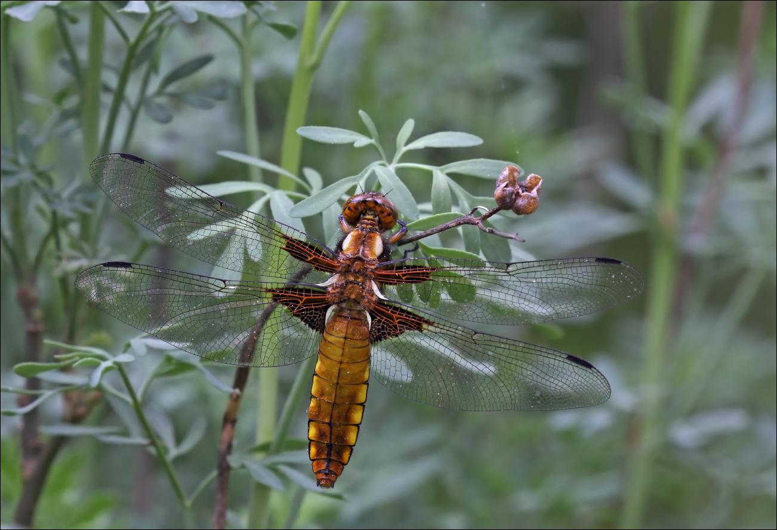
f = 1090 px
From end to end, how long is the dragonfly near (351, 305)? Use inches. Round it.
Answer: 3 inches
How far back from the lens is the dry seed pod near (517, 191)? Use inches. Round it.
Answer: 6 inches
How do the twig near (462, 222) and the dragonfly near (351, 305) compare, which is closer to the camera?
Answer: the twig
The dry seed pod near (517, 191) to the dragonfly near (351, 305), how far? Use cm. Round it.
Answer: 4 centimetres
